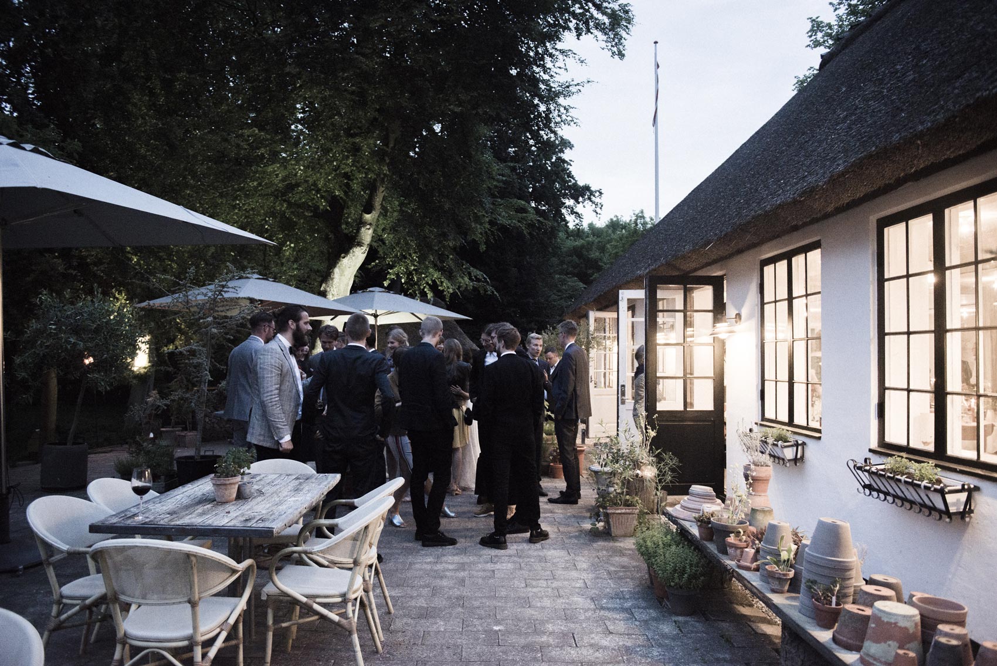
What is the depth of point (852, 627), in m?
2.670
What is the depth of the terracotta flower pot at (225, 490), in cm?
359.0
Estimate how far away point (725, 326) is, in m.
6.977
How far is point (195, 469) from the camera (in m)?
5.949
